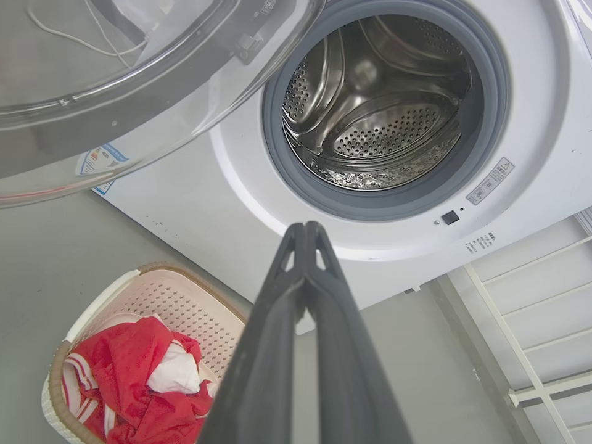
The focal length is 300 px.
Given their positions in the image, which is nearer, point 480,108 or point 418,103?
point 480,108

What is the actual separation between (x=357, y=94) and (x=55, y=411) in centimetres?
80.0

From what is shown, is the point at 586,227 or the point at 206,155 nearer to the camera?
the point at 206,155

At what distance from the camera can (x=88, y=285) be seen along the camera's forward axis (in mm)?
515

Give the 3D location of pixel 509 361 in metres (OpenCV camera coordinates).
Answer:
(1.209, 0.792, 1.657)

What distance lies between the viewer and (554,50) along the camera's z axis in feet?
1.084

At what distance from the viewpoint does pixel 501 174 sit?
0.441 meters

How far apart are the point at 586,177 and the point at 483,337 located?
5.546 ft

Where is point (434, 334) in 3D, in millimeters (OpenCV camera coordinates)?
(634, 518, 1378)

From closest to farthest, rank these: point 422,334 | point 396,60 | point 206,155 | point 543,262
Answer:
point 206,155
point 396,60
point 422,334
point 543,262

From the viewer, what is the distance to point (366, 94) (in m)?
0.768

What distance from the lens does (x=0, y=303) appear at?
0.426 m

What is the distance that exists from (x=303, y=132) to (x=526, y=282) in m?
1.614

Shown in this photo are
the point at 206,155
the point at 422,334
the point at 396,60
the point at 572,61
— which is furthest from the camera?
the point at 422,334

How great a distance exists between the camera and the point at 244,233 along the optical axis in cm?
57.4

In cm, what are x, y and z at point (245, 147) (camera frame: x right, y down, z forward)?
(-7.9, -11.8, 48.2)

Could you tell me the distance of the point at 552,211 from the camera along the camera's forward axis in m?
0.442

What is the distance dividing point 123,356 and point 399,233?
464mm

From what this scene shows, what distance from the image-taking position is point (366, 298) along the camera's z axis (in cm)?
63.2

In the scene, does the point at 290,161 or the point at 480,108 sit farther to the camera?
the point at 290,161

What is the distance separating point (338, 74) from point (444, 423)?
48.40 inches

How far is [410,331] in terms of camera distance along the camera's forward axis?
4.059 feet

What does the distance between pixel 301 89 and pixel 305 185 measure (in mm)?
378
